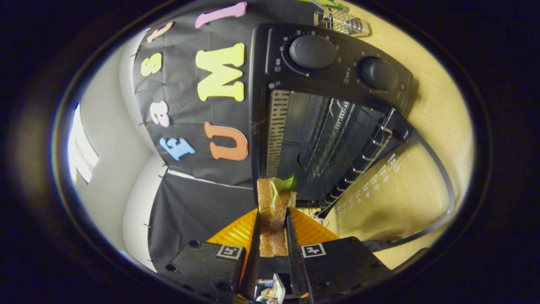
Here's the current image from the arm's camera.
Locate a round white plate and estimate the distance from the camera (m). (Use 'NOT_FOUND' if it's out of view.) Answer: NOT_FOUND
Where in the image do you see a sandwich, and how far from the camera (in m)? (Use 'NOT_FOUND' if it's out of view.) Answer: (273, 215), 0.123 m
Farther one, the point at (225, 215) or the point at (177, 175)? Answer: point at (177, 175)
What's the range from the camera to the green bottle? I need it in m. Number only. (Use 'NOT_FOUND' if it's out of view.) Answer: NOT_FOUND
